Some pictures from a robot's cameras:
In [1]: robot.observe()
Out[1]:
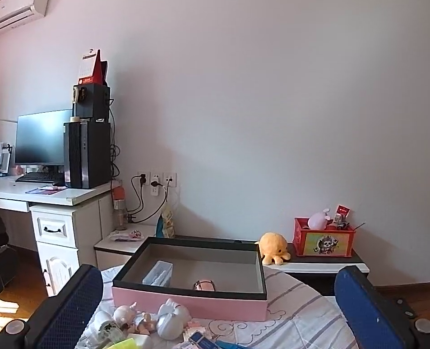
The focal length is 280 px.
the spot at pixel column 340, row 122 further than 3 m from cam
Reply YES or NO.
NO
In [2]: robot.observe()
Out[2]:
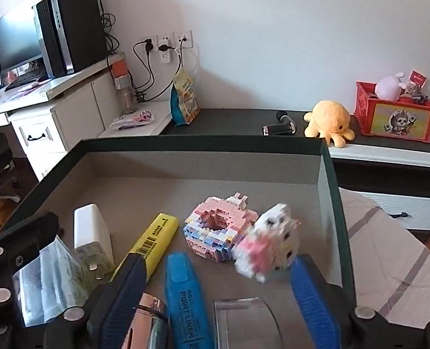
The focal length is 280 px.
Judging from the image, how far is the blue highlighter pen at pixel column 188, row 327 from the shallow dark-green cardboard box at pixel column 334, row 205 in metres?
0.14 m
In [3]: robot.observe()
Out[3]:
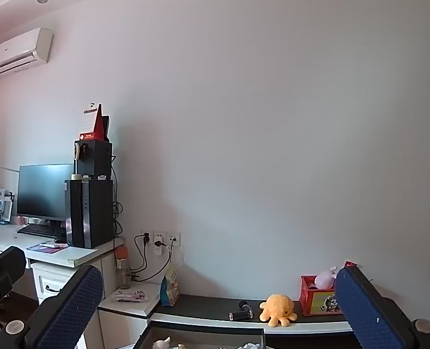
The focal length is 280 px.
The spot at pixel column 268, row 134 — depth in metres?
1.58 m
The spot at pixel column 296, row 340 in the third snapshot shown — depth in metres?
1.16 m
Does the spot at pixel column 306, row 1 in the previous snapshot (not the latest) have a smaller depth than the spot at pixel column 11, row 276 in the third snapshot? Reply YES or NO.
NO
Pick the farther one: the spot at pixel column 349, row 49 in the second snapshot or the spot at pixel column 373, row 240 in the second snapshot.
the spot at pixel column 349, row 49 in the second snapshot
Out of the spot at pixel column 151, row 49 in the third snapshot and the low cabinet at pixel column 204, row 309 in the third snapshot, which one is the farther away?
the spot at pixel column 151, row 49 in the third snapshot
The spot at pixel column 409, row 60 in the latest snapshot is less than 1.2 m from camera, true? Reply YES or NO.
NO
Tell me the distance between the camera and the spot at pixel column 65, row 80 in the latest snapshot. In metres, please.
1.80 m
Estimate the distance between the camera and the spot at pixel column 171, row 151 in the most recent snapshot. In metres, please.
1.65 m
